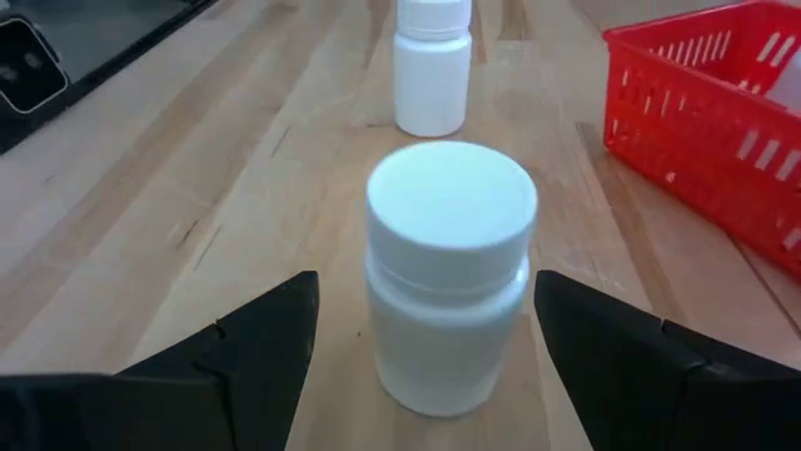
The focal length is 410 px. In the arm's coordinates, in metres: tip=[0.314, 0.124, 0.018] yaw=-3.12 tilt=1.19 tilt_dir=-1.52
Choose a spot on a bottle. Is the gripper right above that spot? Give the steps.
Bottle: at (452, 192)
Spot straight below the gripper: (437, 292)
Error right in the picture ≈ 0.003 m
Error up in the picture ≈ -0.002 m
Picture right, in the arm's axes = (cos(yaw), sin(yaw)) = (cos(-3.12), sin(-3.12)) = (-1.000, -0.022)
Picture up, in the arm's axes = (-sin(yaw), cos(yaw)) = (0.022, -1.000)
Move = error right · picture right + error up · picture up = 0.003 · (-1.000, -0.022) + (-0.002) · (0.022, -1.000) = (-0.003, 0.002) m
New position = tip + move = (0.314, 0.124) + (-0.003, 0.002) = (0.311, 0.126) m
Length of the move = √((-0.003)² + 0.002²) = 0.004 m
Lined up (within 0.02 m)? 0.004 < 0.02, so yes
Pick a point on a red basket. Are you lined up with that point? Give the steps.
Red basket: at (707, 138)
Spot straight below the gripper: (437, 292)
Error right in the picture ≈ 0.110 m
Error up in the picture ≈ 0.071 m
Picture right, in the arm's axes = (cos(yaw), sin(yaw)) = (cos(-3.12), sin(-3.12)) = (-1.000, -0.022)
Picture up, in the arm's axes = (-sin(yaw), cos(yaw)) = (0.022, -1.000)
Move = error right · picture right + error up · picture up = 0.110 · (-1.000, -0.022) + 0.071 · (0.022, -1.000) = (-0.108, -0.073) m
New position = tip + move = (0.314, 0.124) + (-0.108, -0.073) = (0.206, 0.051) m
Length of the move = √((-0.108)² + (-0.073)²) = 0.130 m
Lined up (within 0.02 m)? 0.130 ≥ 0.02, so no
